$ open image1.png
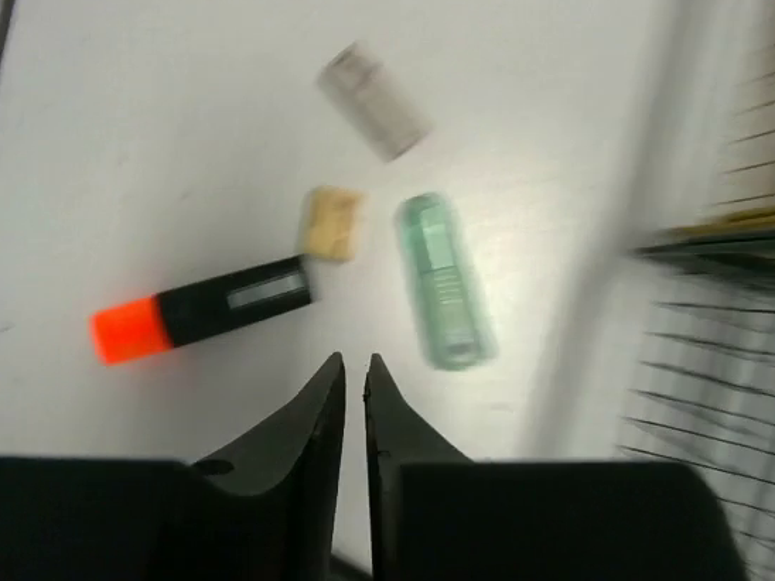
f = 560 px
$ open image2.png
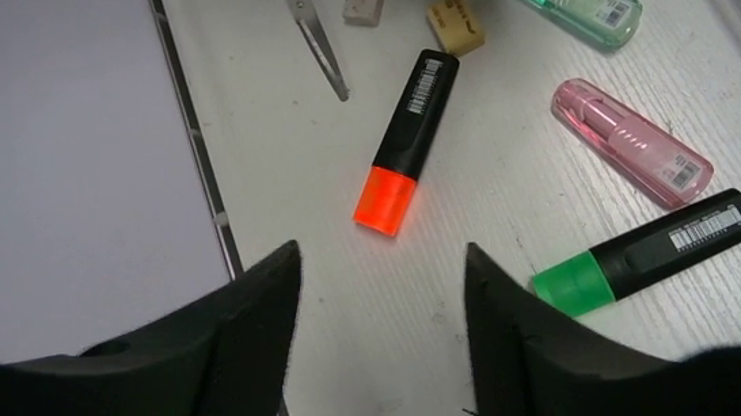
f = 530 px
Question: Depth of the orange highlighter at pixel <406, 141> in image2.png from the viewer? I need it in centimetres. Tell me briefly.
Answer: Close to 28.9cm.

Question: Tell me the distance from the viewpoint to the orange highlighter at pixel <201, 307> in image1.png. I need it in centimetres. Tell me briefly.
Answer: Approximately 26.2cm.

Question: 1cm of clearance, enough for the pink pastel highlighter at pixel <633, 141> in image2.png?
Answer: No

